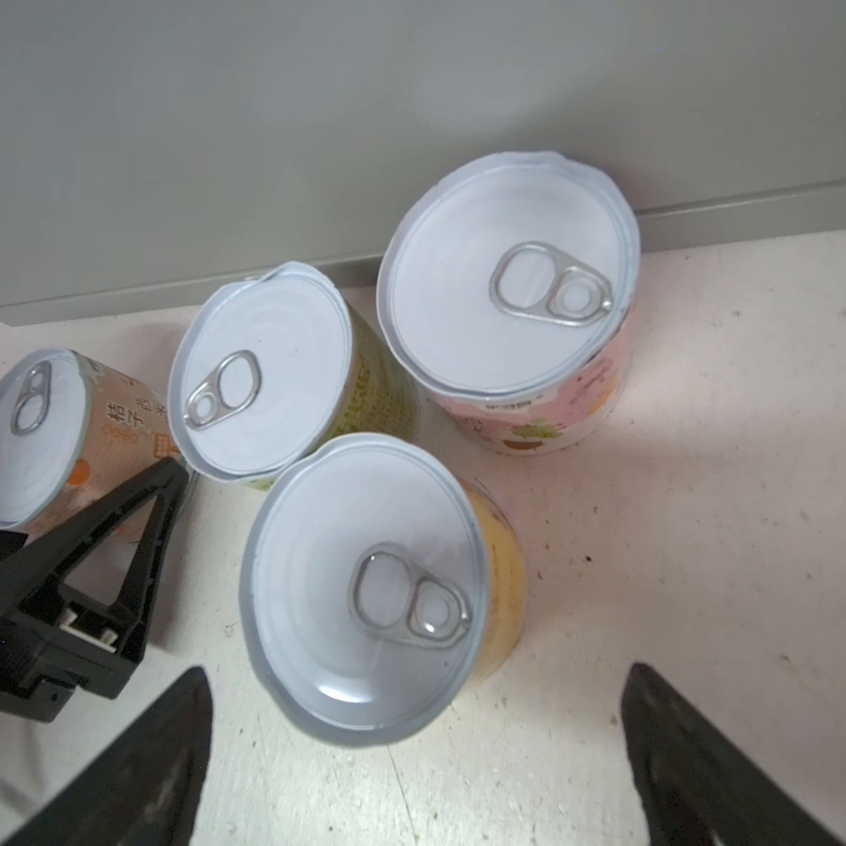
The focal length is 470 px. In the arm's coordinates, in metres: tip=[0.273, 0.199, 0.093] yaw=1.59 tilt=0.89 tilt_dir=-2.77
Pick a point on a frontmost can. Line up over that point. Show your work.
Frontmost can: at (382, 577)
Going straight down, the gripper lands at: (440, 677)
Offset right in the image ≈ -0.016 m
Offset up in the image ≈ 0.022 m
Image right, in the arm's axes = (cos(yaw), sin(yaw)) = (cos(1.59), sin(1.59)) = (-0.019, 1.000)
Image up, in the arm's axes = (-sin(yaw), cos(yaw)) = (-1.000, -0.019)
Move = offset right · image right + offset up · image up = -0.016 · (-0.019, 1.000) + 0.022 · (-1.000, -0.019) = (-0.022, -0.016) m
Target = tip + move = (0.273, 0.199) + (-0.022, -0.016) = (0.251, 0.183) m
Length of the move = √((-0.022)² + (-0.016)²) = 0.027 m
Lined up to begin with (within 0.02 m)? 0.027 ≥ 0.02, so no
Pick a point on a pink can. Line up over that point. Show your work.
Pink can: at (509, 268)
Going straight down, the gripper lands at: (440, 677)
Offset right in the image ≈ 0.025 m
Offset up in the image ≈ 0.101 m
Image right, in the arm's axes = (cos(yaw), sin(yaw)) = (cos(1.59), sin(1.59)) = (-0.019, 1.000)
Image up, in the arm's axes = (-sin(yaw), cos(yaw)) = (-1.000, -0.019)
Move = offset right · image right + offset up · image up = 0.025 · (-0.019, 1.000) + 0.101 · (-1.000, -0.019) = (-0.101, 0.023) m
Target = tip + move = (0.273, 0.199) + (-0.101, 0.023) = (0.172, 0.222) m
Length of the move = √((-0.101)² + 0.023²) = 0.104 m
Lined up to begin with (within 0.02 m)? 0.104 ≥ 0.02, so no
